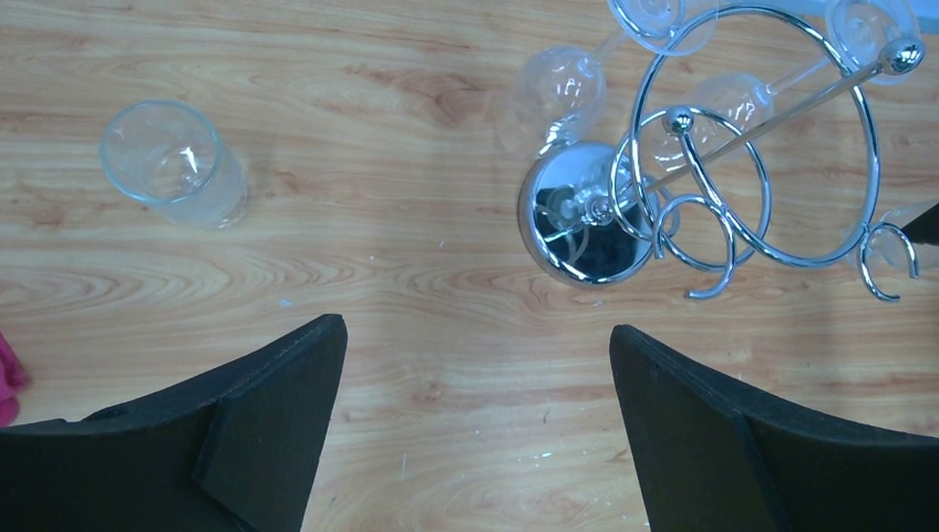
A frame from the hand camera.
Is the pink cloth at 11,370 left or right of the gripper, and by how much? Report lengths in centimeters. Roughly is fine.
I'd say 35 cm left.
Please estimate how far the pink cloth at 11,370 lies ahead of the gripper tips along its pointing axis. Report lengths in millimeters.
Approx. 81 mm.
